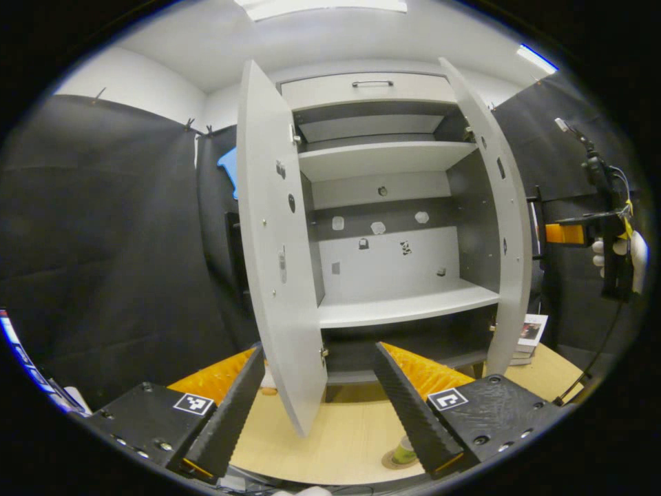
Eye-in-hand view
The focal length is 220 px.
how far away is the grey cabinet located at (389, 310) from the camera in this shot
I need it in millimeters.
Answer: About 512mm.
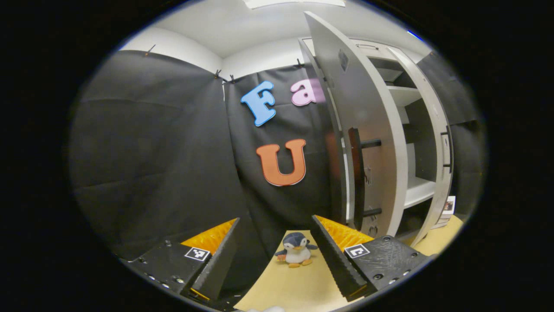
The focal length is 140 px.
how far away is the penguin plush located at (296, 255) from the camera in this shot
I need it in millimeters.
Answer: About 491mm.
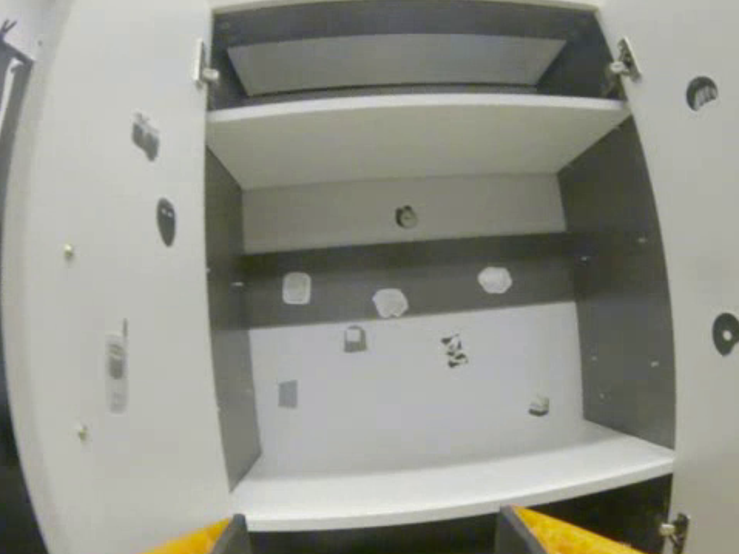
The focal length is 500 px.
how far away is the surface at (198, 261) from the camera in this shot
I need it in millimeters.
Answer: About 417mm.
